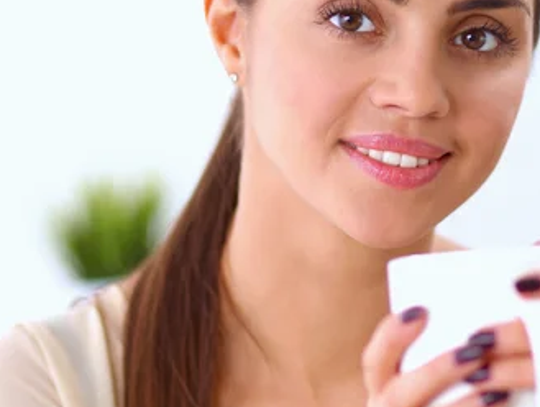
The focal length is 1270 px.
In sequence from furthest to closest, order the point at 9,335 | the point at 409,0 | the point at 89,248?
the point at 89,248
the point at 9,335
the point at 409,0

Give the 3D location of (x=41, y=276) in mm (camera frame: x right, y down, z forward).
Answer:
(-543, 173, 3069)

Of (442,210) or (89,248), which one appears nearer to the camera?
(442,210)

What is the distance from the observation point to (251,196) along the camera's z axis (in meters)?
1.35

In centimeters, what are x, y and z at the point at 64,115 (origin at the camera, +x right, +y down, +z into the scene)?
(-49, -21, 303)

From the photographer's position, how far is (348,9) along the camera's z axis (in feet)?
3.67

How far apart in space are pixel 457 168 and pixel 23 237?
2.02m

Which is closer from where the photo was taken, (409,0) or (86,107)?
(409,0)

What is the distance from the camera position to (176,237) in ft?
4.61

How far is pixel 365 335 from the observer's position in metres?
1.37

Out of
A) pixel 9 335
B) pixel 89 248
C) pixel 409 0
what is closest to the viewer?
pixel 409 0

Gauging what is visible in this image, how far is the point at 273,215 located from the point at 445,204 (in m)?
0.23

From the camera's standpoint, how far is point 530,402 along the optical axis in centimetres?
77

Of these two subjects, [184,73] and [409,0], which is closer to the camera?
[409,0]

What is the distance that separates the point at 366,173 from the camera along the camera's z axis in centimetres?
112

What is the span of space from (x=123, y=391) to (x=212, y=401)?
0.33 ft

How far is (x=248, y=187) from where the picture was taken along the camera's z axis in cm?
136

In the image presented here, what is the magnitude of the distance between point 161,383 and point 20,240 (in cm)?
178

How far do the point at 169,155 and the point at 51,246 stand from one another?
14.3 inches

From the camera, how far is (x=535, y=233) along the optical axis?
3157mm

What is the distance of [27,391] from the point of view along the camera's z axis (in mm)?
1262

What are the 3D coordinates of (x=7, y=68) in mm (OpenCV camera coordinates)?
(-619, -320, 3018)

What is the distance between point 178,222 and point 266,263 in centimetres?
13
